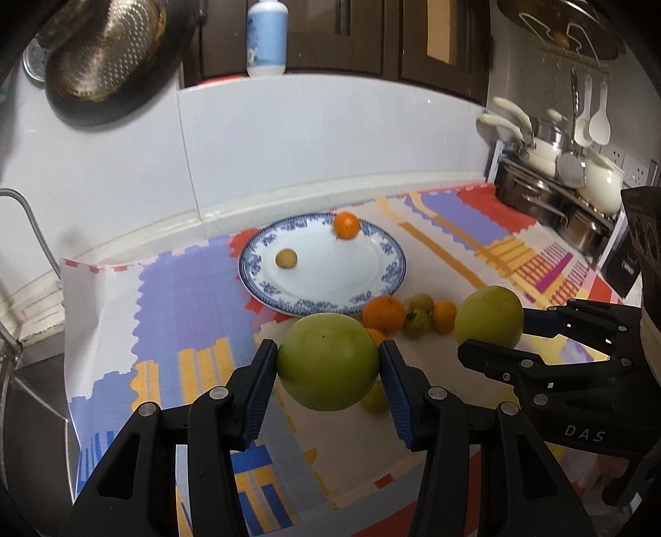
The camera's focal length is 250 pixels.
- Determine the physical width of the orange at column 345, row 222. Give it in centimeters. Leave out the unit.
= 3.9
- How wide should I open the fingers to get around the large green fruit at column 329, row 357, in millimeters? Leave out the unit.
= 45
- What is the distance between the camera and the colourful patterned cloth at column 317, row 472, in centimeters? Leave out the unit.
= 15.3
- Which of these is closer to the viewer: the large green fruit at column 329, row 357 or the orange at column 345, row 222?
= large green fruit
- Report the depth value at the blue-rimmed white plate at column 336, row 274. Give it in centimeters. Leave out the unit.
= 32.1
